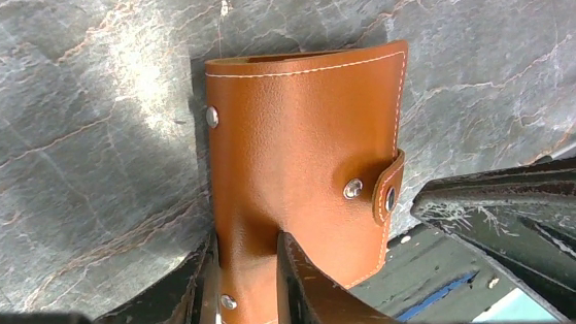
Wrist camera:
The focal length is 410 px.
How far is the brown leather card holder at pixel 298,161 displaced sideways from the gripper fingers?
1.7cm right
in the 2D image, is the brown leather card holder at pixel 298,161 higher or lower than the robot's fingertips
higher
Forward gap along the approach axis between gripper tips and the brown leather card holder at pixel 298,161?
1.3cm
